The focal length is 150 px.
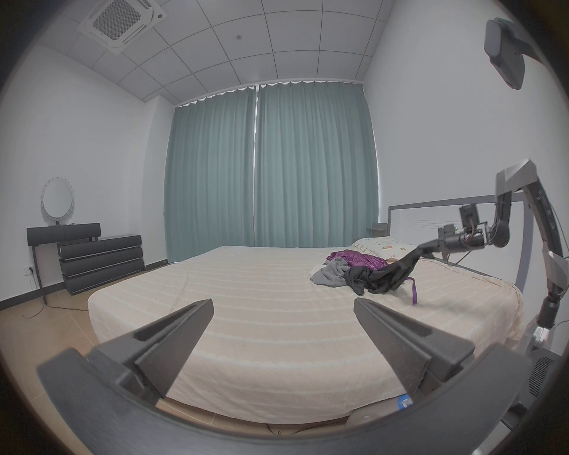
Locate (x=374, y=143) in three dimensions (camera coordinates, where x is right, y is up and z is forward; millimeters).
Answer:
(1277, 1192, 1812)

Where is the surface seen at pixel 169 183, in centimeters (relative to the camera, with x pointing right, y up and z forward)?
(-193.6, 74.3, 217.2)

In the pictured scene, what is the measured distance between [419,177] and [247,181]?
6.438ft

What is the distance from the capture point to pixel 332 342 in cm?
34.1

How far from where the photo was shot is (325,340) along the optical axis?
0.354 meters

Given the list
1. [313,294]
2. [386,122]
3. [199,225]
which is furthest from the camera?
[199,225]

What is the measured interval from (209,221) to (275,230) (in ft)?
3.307

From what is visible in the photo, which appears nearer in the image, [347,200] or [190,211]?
[347,200]

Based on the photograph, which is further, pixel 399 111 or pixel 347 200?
pixel 347 200

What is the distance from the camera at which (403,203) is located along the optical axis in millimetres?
1310

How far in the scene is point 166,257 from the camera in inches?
89.24

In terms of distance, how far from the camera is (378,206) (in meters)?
1.884

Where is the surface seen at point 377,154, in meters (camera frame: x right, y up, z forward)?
(1.279, 0.998, 1.780)

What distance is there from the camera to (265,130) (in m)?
1.954

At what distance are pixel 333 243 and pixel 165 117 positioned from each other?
3.491 metres

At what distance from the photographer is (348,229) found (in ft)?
6.395

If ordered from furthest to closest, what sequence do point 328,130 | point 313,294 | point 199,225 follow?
1. point 199,225
2. point 328,130
3. point 313,294

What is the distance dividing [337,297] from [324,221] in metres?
1.464

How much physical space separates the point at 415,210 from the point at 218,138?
2649 millimetres

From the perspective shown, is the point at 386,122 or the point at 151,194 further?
the point at 151,194

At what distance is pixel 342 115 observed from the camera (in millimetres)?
1829

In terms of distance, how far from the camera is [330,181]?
192.1cm

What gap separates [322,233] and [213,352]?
71.92 inches
